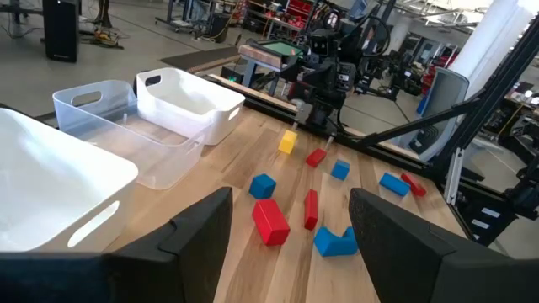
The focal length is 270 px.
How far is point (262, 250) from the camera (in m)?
0.357
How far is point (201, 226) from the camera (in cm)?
7.1
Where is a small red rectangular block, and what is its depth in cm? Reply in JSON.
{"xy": [418, 190], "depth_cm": 64.2}
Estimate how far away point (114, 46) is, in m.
3.551
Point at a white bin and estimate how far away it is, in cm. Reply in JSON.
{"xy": [184, 96], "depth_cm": 63.9}
